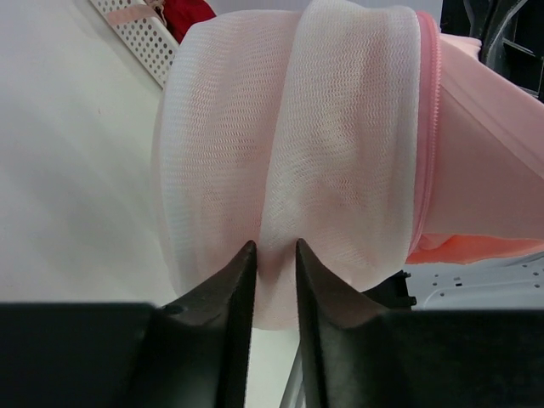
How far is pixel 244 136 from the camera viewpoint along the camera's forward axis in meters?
0.148

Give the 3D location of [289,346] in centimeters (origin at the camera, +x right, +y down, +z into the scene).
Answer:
(1.8, 19.4, 46.1)

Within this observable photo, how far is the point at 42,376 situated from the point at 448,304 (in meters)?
0.479

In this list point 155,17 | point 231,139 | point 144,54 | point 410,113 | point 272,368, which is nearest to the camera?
point 410,113

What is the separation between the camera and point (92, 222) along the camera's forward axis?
343 millimetres

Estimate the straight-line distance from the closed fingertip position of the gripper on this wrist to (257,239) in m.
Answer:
0.009

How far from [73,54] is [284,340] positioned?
0.487m

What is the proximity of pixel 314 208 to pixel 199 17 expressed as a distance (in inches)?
19.45

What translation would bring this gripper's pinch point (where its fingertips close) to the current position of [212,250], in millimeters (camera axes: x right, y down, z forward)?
(-29, 2, 11)

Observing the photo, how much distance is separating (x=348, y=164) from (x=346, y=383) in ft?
0.338

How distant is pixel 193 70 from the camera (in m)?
0.153

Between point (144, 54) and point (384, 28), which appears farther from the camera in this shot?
point (144, 54)

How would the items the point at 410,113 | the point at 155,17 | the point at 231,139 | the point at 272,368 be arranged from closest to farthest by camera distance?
the point at 410,113 → the point at 231,139 → the point at 272,368 → the point at 155,17

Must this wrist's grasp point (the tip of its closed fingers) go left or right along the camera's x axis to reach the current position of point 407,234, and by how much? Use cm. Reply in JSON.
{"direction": "right", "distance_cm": 6.0}

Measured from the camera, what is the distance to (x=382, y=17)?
0.136 m

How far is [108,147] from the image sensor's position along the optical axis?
1.346ft

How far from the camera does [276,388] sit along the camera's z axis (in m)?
0.405

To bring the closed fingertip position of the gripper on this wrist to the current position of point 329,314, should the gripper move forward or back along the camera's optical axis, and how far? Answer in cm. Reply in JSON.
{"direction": "back", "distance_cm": 8.0}

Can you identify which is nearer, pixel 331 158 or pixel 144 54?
pixel 331 158

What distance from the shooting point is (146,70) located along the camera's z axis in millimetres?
556

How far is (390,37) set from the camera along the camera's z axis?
13.1cm

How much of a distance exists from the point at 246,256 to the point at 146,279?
272 mm

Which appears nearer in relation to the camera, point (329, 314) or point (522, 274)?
point (329, 314)

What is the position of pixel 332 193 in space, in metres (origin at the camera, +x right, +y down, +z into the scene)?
(0.024, -0.006, 0.143)

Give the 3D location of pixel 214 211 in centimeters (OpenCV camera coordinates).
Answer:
(-2.9, 0.2, 15.4)

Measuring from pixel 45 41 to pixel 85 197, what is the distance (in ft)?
0.777

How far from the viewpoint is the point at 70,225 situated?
0.324 meters
